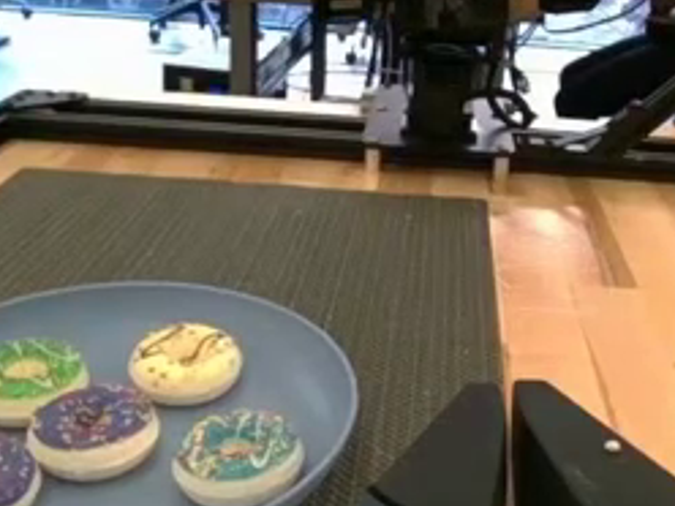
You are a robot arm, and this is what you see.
If the image centre were the origin and the x-axis pointed left, would the white donut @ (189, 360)'s x value be negative or positive?
Answer:
positive
If the white donut is the target, which direction of camera turn would correct the aim, left or right?
Answer:
left
